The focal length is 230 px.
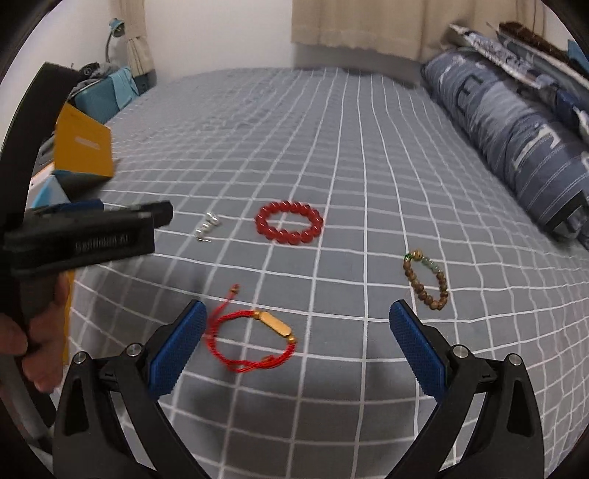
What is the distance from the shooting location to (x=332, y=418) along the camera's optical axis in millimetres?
130

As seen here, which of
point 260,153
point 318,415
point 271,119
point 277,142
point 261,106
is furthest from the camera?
point 261,106

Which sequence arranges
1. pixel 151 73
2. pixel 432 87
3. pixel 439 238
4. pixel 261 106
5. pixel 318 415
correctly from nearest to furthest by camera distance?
pixel 318 415
pixel 439 238
pixel 261 106
pixel 432 87
pixel 151 73

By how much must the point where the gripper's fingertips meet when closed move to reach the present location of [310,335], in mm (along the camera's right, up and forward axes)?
(7, -42, 46)

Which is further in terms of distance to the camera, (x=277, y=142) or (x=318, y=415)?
(x=277, y=142)

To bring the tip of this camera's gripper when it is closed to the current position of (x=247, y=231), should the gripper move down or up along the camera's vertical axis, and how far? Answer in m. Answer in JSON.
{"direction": "up", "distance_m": 0.046}

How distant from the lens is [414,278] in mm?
206

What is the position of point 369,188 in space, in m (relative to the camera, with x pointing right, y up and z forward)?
(0.100, 0.075, 0.318)

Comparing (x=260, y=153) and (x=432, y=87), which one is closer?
(x=260, y=153)

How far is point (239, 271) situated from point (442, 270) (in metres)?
0.218

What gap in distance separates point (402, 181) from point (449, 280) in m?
0.189

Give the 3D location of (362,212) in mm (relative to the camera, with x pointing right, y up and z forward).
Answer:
(78, 35, 279)

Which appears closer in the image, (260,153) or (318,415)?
(318,415)

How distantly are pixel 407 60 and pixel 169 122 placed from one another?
99.7 cm

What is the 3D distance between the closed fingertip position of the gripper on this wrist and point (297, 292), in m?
0.074

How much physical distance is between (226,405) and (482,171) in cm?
64.9

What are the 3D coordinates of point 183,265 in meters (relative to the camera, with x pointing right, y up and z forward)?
(-0.124, -0.027, 0.216)

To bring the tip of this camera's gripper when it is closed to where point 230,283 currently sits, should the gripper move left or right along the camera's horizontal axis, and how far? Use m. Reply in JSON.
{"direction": "left", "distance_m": 0.067}

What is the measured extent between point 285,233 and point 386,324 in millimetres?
138

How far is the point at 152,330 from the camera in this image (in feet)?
0.546

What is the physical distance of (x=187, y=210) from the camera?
27.7 centimetres

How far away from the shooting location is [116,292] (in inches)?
7.32

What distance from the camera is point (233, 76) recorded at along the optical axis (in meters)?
0.775

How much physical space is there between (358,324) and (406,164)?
331 mm

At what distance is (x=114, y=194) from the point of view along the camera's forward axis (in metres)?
0.306

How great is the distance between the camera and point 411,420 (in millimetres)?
123

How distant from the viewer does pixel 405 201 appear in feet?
0.977
